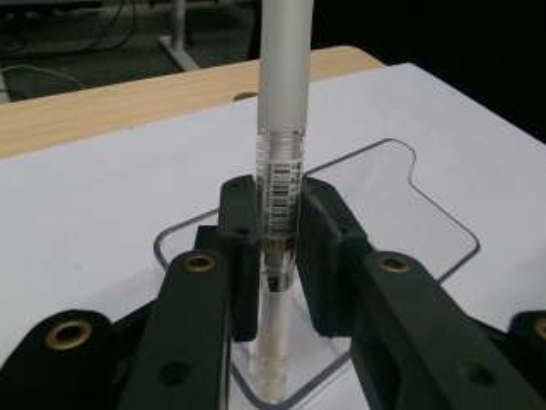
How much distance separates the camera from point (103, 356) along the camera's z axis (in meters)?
0.058

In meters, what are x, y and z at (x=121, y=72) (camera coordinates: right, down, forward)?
(-0.632, -0.553, 1.506)

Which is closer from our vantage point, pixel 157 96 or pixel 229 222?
pixel 229 222

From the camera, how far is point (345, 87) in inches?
16.53

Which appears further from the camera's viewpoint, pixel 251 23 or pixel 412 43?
pixel 251 23

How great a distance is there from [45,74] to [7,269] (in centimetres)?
150.5

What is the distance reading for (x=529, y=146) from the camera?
1.383 feet

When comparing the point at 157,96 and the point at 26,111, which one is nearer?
the point at 26,111

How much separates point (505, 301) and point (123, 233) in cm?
26.1

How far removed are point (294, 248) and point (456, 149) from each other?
334mm

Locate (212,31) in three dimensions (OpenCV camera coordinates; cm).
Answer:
(-32.2, -91.3, 193.0)

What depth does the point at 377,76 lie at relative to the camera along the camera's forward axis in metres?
0.458

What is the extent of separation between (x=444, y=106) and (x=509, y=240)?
0.644ft

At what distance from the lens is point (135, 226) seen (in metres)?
0.235

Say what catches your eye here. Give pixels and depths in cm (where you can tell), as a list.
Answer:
- clear organizer [364, 222]
- white pen [282, 161]: 9.9 cm

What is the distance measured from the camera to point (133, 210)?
0.243 m

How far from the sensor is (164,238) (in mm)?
109

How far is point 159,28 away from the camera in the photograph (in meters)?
1.825
